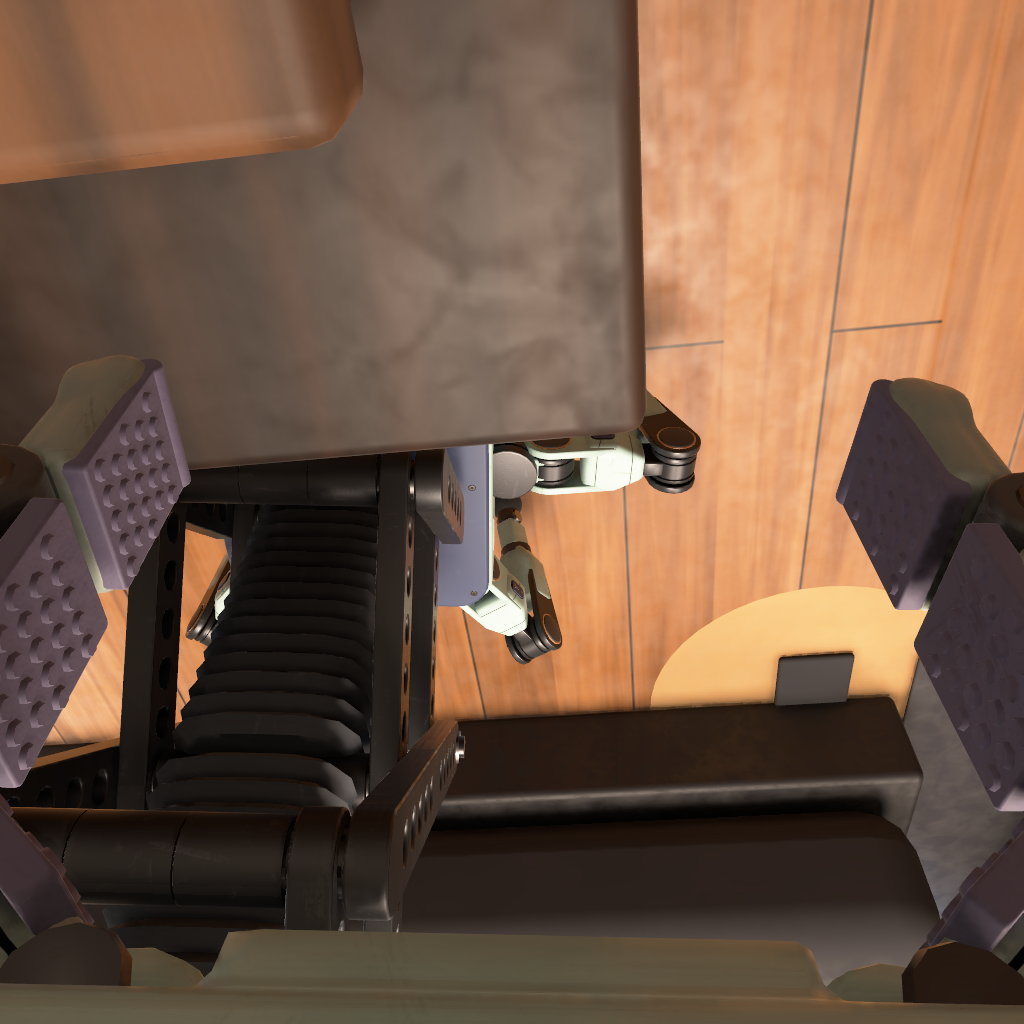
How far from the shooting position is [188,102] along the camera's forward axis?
0.701 ft

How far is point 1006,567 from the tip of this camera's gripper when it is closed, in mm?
71

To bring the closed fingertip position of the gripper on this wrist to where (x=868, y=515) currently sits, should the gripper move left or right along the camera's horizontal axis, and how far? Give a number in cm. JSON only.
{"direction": "right", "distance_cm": 5.3}

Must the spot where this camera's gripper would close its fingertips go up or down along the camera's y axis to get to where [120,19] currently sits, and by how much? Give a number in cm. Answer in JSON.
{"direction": "up", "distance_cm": 10.0}

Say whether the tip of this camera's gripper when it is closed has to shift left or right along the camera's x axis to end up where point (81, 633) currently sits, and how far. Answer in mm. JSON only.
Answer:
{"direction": "left", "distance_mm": 55}

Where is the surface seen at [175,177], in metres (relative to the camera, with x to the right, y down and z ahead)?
(-0.115, -0.114, 0.299)

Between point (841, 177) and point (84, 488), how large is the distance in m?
1.091

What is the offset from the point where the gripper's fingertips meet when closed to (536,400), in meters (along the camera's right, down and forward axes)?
(0.009, -0.031, 0.212)

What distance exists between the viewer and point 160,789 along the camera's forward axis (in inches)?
23.84

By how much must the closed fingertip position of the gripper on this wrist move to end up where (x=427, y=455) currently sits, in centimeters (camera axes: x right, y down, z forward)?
(-6.5, -2.9, 52.6)

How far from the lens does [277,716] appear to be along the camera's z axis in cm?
64.5

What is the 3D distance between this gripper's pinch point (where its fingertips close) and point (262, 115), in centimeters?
12.9

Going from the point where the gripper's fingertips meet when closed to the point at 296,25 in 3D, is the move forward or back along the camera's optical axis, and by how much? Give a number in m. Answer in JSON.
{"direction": "forward", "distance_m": 0.065}

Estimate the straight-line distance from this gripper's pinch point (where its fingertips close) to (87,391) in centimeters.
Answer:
6.2

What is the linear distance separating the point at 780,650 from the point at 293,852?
4.142ft

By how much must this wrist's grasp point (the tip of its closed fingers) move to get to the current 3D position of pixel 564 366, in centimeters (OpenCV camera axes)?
(2.0, -4.3, 20.2)

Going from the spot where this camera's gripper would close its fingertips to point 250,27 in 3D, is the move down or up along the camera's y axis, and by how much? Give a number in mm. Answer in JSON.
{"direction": "up", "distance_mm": 99}

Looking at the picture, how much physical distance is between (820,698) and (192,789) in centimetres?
126.7

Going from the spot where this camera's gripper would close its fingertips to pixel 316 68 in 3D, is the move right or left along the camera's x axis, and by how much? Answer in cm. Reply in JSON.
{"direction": "left", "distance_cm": 4.8}

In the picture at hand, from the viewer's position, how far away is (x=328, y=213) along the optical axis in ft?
1.004
